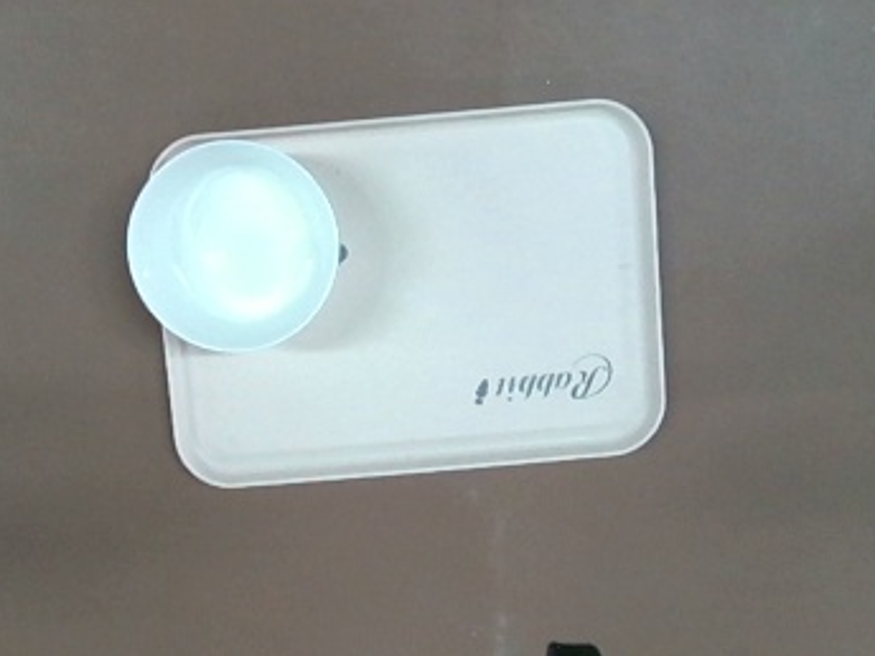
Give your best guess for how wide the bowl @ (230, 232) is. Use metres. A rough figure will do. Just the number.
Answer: 0.12
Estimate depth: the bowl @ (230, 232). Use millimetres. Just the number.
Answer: 588
